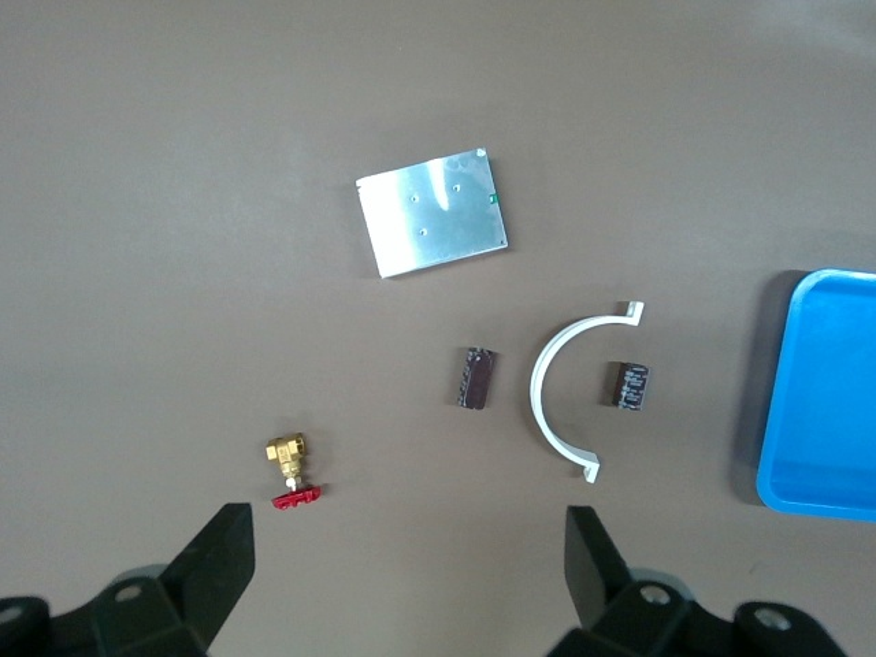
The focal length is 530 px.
Q1. Tell me if the metal plate at (433, 212) would slide into a 28 cm opening without touching the sides.
(A) Yes (B) No
A1. (A) Yes

